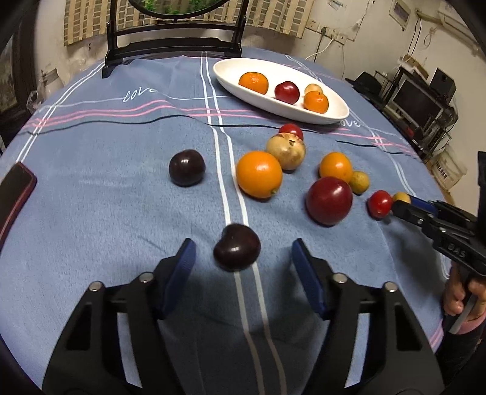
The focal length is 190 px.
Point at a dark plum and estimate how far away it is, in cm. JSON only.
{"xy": [237, 251], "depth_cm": 10.6}
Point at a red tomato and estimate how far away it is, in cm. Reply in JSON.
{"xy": [379, 204], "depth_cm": 16.1}
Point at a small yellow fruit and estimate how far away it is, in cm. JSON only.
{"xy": [402, 197], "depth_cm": 15.8}
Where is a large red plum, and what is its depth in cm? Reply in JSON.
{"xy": [330, 200], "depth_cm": 13.6}
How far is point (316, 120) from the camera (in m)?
0.225
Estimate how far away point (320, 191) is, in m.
0.141
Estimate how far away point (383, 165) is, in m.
0.242
